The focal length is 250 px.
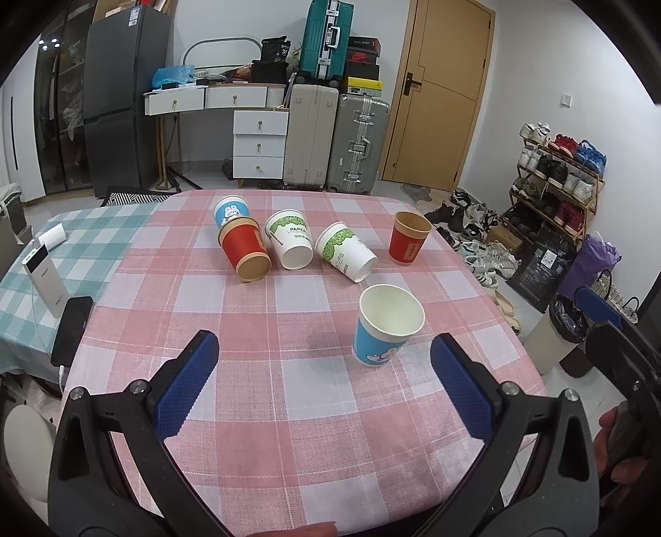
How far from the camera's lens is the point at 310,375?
280 millimetres

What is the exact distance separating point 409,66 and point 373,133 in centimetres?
108.3

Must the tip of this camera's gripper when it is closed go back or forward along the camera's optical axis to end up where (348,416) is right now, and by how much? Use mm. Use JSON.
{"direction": "forward", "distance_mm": 113}

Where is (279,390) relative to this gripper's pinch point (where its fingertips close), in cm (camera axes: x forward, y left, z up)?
(12.9, 5.1, -11.0)

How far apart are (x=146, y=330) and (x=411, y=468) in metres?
0.375

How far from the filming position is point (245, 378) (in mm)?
265

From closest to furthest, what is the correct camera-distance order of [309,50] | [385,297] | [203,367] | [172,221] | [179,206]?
[203,367] < [385,297] < [172,221] < [179,206] < [309,50]

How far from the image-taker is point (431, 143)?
7.635ft

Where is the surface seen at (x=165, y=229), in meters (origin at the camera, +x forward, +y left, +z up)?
(0.479, 0.350, 0.074)

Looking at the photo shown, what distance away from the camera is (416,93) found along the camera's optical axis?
6.453ft

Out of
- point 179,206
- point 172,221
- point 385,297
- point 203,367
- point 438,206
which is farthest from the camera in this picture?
point 438,206

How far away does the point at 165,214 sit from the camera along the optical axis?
525 millimetres

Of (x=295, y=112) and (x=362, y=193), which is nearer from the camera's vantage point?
(x=295, y=112)

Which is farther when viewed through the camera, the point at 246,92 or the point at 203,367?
the point at 246,92

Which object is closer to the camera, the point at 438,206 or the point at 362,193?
the point at 362,193

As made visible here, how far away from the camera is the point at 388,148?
2.266m

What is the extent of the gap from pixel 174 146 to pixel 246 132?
887mm

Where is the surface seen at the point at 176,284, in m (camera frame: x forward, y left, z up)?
(0.362, 0.241, -0.035)

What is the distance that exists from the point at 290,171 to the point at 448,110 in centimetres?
189.5

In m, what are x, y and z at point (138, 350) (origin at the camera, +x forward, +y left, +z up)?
(0.257, 0.247, -0.116)

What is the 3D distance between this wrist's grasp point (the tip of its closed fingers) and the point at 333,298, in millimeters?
257

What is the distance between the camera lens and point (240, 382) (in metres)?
0.259

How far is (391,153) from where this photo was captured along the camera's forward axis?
7.566ft

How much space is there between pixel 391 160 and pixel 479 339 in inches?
92.61

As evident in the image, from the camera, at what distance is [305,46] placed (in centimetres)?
124.3

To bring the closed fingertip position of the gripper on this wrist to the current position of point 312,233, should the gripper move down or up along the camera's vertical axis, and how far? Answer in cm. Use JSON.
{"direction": "up", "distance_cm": 9.5}

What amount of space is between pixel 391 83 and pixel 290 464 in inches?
102.04
